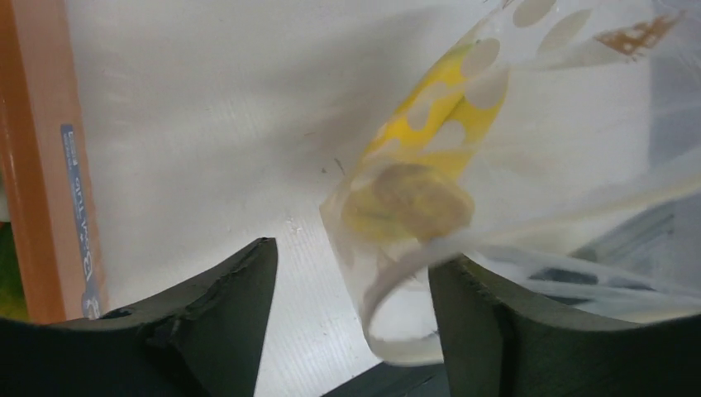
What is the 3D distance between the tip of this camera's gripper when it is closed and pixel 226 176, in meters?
0.186

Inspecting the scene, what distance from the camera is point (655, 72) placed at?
491 mm

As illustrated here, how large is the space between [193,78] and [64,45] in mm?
77

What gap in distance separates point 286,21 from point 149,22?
3.92 inches

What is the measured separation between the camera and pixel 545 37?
400mm

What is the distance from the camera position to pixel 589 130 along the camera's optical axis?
47.1 cm

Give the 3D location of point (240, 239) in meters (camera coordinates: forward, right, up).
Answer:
(0.315, -0.098, -0.029)

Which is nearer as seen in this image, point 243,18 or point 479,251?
point 243,18

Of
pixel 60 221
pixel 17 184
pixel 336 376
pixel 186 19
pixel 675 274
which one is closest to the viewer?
pixel 17 184

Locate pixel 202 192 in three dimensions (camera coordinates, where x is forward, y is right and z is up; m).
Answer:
(0.293, -0.122, 0.012)

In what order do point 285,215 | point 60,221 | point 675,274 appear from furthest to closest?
point 675,274 → point 285,215 → point 60,221

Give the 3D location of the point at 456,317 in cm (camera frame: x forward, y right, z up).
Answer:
(10.5, 3.0, -3.2)

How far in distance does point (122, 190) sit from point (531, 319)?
0.955ft

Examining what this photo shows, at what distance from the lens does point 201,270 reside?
307 millimetres

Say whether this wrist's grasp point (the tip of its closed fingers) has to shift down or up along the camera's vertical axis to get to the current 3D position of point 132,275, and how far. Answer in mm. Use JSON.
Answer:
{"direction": "down", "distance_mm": 36}

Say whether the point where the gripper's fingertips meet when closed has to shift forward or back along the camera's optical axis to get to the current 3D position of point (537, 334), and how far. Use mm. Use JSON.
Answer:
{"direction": "back", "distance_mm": 91}

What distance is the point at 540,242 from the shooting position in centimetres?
48.8

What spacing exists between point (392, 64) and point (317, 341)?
284 millimetres

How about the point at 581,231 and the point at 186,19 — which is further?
the point at 581,231

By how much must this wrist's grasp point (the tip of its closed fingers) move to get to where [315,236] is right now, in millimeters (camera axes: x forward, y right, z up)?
(194, -34, -10)

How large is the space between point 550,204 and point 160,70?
0.466 metres

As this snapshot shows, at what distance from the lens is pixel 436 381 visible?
454 millimetres

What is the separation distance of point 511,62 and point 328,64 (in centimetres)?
21.2

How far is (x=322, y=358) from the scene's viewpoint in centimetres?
37.8

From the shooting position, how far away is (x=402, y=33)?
0.330 m

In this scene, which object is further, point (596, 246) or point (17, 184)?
point (596, 246)

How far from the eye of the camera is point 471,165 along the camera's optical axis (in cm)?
39.9
